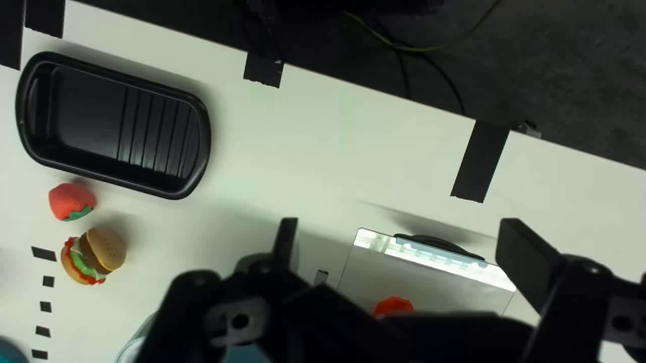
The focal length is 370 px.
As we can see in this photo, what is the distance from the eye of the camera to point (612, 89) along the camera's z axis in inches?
48.80

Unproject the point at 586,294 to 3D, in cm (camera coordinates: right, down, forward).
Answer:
(6.7, 2.9, 9.5)

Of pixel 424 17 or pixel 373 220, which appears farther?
pixel 424 17

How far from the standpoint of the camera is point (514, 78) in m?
1.236

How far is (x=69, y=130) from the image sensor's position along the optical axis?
529mm

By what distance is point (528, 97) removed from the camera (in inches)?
49.37

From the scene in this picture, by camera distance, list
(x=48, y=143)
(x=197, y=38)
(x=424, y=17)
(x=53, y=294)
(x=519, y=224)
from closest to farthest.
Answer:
(x=519, y=224) < (x=197, y=38) < (x=48, y=143) < (x=53, y=294) < (x=424, y=17)

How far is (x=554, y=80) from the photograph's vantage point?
1.235m

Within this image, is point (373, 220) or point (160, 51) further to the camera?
point (373, 220)

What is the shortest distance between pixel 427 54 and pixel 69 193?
108.3 centimetres

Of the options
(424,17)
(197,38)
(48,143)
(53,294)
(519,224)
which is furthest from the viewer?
(424,17)

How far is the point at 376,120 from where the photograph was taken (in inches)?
20.33

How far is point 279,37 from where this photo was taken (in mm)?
1222

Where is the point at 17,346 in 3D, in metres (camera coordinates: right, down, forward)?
(-0.544, 0.290, 0.657)

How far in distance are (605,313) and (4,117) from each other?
69.1cm

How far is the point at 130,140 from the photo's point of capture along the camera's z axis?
1.744ft

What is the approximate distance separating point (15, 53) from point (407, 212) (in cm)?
58.7

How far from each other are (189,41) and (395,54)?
0.877 metres

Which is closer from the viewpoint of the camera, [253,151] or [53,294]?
[253,151]

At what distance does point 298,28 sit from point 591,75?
0.982 m

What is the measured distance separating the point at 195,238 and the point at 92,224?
0.527ft

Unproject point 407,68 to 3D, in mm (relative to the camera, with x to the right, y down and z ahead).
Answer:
(275, -382, 1239)

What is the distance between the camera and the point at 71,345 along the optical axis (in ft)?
2.146
